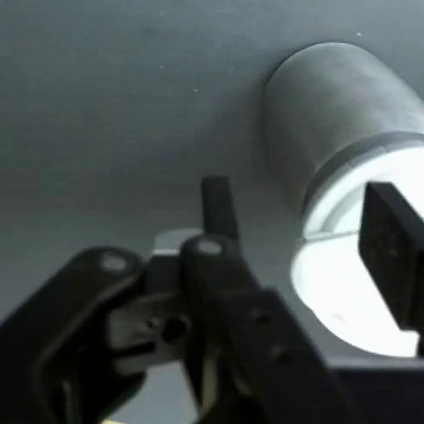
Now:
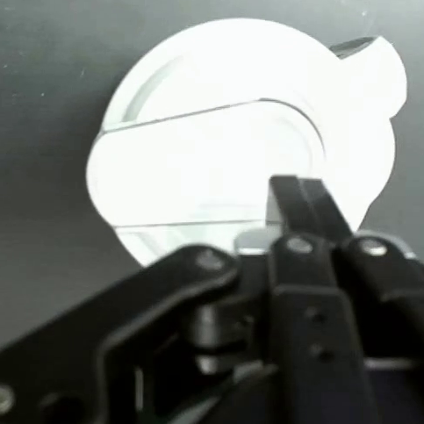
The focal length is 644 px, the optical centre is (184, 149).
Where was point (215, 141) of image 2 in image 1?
hidden
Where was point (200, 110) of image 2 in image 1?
hidden
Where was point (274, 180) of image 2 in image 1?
moved
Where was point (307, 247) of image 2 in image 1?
on the gripper
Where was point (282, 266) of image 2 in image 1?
on the gripper
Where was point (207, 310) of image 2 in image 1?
on the gripper
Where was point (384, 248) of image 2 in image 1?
on the gripper
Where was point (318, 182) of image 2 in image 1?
moved
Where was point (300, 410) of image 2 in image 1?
on the gripper
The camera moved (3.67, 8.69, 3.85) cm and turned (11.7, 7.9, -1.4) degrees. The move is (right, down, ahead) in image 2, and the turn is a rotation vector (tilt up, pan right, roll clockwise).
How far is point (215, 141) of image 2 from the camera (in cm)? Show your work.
Match in image 1: hidden, so can't triangulate
Depth by eye ~ 18.6 cm
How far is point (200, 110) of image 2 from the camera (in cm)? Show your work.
Match in image 1: hidden, so can't triangulate
Depth by eye ~ 18.7 cm
